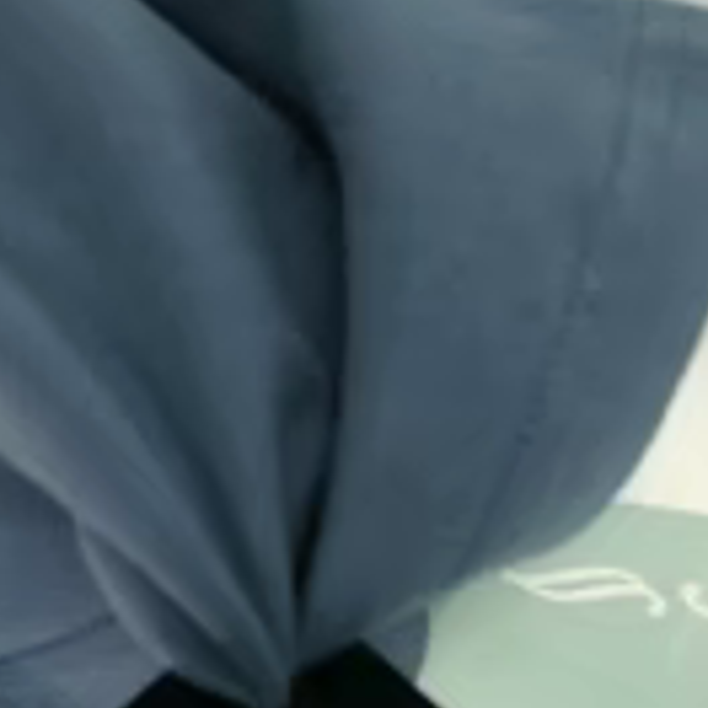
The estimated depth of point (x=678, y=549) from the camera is 24.5 cm.
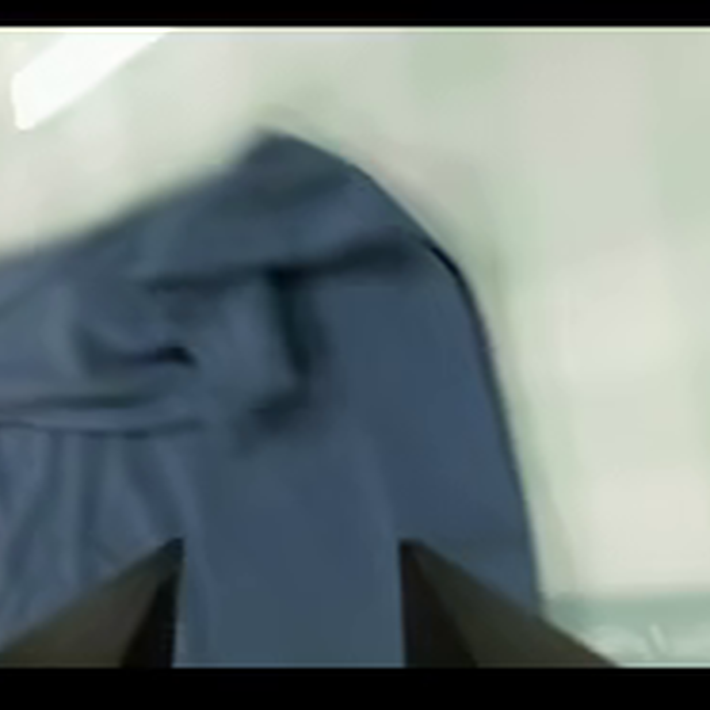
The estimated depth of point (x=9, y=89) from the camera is 47.5 cm.
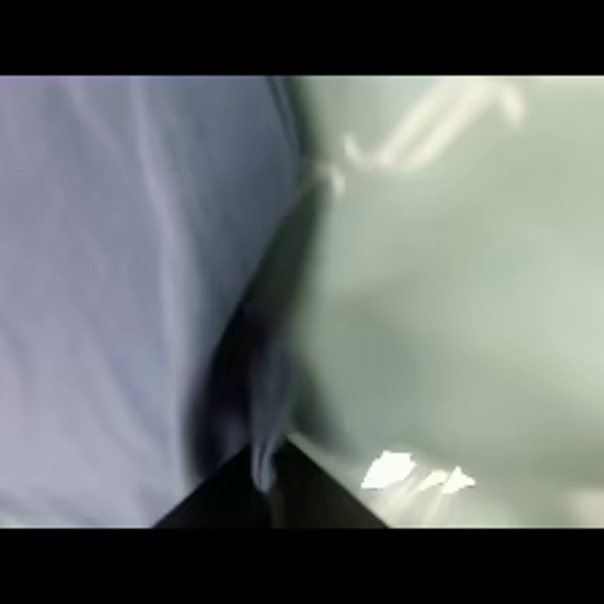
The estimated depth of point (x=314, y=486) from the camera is 15.2 cm.
